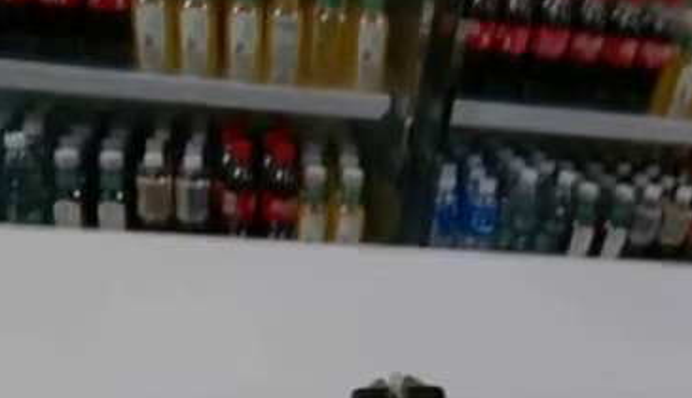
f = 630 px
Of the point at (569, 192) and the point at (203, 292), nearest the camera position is the point at (203, 292).
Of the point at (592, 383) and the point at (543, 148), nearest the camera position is the point at (592, 383).
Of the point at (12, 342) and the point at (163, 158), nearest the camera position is the point at (12, 342).
